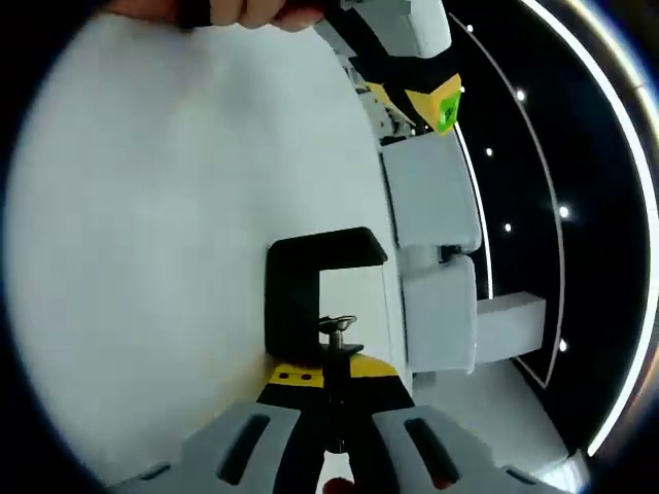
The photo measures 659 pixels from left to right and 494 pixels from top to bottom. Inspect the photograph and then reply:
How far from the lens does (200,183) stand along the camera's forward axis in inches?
2.89

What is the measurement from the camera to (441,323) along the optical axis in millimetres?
619

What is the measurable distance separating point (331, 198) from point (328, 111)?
0.142 meters

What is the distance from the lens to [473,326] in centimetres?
56.8

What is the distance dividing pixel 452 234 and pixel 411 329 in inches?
13.34

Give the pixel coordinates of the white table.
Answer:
(135,206)

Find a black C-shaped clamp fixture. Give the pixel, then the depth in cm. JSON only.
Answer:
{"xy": [309, 273], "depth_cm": 12.0}

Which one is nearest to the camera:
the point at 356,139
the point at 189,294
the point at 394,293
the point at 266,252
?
the point at 189,294

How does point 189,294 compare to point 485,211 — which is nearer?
point 189,294

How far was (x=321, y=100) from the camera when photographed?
23.5cm

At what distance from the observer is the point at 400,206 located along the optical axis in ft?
2.233

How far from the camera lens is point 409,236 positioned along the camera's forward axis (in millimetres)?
671

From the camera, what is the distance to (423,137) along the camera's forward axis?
0.621 meters

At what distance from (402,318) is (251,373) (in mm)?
613

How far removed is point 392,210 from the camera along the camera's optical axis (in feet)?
2.468

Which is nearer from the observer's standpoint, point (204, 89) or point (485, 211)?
point (204, 89)

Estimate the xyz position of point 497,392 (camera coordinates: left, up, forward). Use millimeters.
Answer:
(-2409, -2228, 2109)

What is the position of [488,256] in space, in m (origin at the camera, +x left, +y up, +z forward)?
(-3.176, -0.196, 3.908)

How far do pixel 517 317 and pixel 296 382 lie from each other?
10.387ft
